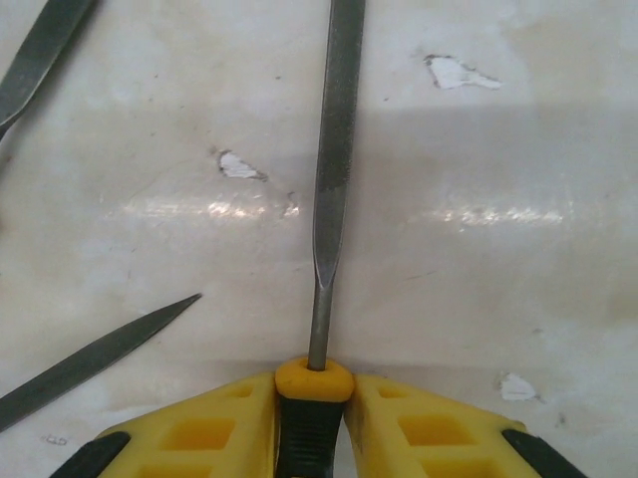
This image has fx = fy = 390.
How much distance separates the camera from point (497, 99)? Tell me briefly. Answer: 8.3 centimetres, roughly.
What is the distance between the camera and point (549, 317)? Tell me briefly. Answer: Looks like 8.6 centimetres.
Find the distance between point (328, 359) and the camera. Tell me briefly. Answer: 9.2 centimetres, roughly.
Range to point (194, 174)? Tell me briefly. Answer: 9.1 centimetres from the camera.
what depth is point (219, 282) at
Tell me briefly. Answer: 9.2 centimetres or so.
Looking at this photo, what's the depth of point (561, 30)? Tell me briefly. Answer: It's about 8.1 centimetres away.
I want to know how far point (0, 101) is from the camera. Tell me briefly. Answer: Looks like 8.9 centimetres.
